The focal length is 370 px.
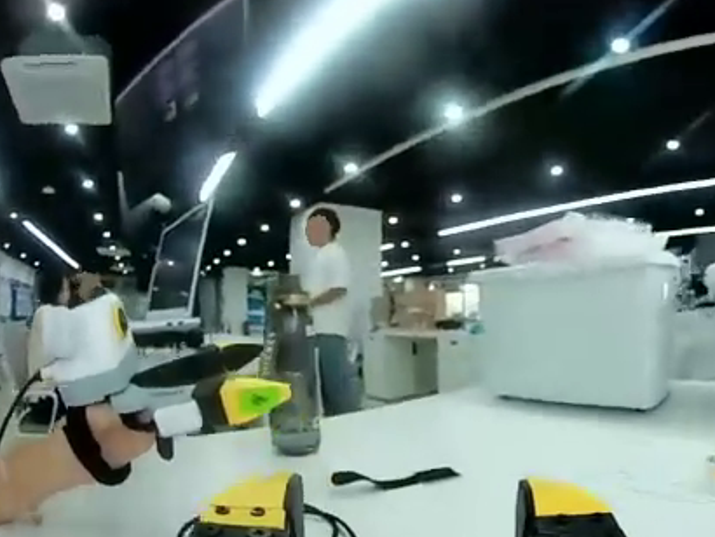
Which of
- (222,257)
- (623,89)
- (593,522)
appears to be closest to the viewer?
(593,522)

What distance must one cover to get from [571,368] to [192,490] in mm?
634

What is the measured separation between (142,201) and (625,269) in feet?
3.785

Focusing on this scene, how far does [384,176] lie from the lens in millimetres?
4841

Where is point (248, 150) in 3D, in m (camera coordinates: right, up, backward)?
(-1.357, 1.434, -4.214)

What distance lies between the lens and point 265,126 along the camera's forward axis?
12.295 feet

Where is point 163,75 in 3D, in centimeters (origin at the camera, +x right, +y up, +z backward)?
(-50.5, 48.5, -74.0)

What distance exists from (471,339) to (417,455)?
2665mm

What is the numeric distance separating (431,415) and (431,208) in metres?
5.221

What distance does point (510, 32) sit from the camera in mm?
2168

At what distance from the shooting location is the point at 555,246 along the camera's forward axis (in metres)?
0.626

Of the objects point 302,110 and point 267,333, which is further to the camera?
point 302,110

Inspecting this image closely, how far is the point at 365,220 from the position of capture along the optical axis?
5.586 m

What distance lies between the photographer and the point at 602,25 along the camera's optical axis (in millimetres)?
1783

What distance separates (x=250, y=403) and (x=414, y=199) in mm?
5426

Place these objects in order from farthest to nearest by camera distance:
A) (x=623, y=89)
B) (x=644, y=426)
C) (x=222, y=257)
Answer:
(x=222, y=257)
(x=623, y=89)
(x=644, y=426)

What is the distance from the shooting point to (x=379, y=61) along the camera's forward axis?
2.753 meters

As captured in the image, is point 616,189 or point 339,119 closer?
point 339,119

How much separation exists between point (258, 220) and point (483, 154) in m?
3.562

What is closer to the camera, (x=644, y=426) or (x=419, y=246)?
(x=644, y=426)

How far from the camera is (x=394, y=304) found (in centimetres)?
444.9

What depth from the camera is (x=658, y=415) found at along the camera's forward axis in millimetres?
422

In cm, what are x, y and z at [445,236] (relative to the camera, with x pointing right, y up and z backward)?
(132.9, 50.3, -549.3)
